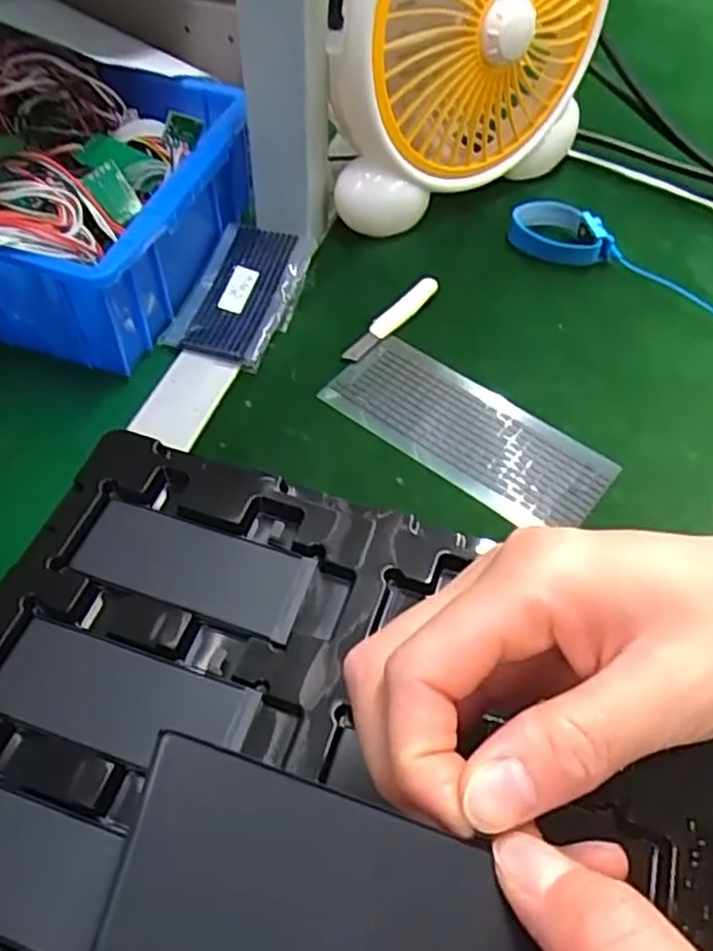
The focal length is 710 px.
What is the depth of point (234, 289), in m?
0.454
